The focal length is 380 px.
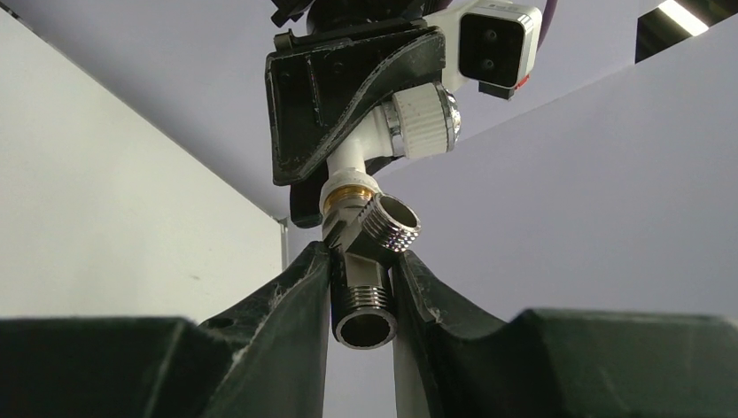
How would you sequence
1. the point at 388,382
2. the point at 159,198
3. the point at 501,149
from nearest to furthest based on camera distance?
1. the point at 159,198
2. the point at 388,382
3. the point at 501,149

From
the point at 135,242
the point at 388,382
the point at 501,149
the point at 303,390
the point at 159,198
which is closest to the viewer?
the point at 303,390

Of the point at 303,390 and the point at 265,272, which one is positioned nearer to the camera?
the point at 303,390

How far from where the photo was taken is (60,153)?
0.529 meters

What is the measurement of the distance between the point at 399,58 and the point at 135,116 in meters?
0.670

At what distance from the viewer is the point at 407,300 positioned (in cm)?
9.6

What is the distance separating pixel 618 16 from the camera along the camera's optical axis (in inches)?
28.09

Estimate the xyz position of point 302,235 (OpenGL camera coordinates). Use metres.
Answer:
(-0.179, -0.070, -1.030)

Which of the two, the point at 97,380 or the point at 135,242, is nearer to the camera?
the point at 97,380

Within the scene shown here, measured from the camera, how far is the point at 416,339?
0.073 m

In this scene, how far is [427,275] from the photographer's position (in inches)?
4.30

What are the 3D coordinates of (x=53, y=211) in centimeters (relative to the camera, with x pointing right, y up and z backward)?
(-41.0, -0.3, -49.0)

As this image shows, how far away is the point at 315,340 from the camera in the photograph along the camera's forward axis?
0.095 m

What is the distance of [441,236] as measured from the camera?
0.830 meters

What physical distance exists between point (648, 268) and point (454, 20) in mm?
602

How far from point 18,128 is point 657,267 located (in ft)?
3.129

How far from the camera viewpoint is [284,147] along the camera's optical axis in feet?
0.582

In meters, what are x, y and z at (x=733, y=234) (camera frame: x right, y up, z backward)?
(0.564, -0.039, -0.586)

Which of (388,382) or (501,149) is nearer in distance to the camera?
(388,382)

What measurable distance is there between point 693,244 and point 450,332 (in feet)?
2.423

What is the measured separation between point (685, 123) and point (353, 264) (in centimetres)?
84.2

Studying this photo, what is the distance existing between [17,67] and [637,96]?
3.483ft

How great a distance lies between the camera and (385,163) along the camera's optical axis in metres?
0.219
